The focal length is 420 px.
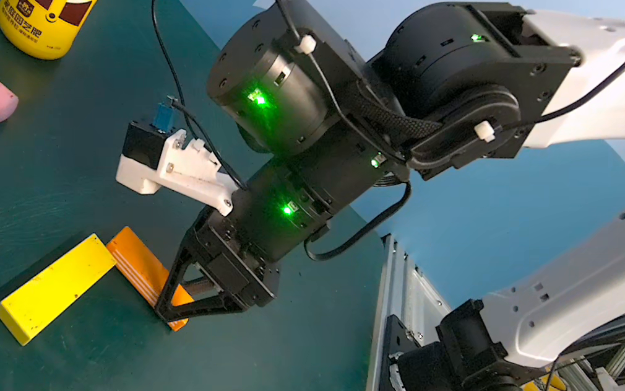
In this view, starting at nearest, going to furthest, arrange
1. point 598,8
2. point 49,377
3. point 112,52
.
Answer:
point 49,377 → point 112,52 → point 598,8

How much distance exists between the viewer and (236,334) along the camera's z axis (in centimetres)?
37.4

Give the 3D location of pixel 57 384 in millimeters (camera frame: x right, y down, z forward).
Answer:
(-154, 108, 230)

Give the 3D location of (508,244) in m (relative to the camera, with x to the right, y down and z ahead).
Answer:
(0.286, 0.067, 0.748)

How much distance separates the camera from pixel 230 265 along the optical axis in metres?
0.27

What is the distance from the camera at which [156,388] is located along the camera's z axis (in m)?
0.28

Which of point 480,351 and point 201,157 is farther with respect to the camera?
point 480,351

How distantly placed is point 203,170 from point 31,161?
5.51 inches

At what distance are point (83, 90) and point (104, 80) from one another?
3.5 cm

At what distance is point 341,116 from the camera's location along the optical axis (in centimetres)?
22.4

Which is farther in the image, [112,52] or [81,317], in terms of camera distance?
[112,52]

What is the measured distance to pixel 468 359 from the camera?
0.50 m

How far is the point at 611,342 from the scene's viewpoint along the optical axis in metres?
0.46

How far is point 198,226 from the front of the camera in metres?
0.27

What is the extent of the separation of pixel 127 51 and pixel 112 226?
227mm

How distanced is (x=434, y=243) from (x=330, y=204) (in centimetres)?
54.2

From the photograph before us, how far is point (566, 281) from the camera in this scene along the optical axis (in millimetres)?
454

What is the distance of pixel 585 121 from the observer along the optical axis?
27.6cm

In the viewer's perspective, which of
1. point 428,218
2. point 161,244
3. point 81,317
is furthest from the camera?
point 428,218

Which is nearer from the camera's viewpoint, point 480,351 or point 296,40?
point 296,40

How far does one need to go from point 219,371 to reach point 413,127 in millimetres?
235

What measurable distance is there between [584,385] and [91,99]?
1.32m

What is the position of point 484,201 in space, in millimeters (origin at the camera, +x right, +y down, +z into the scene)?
(250, 6, 729)
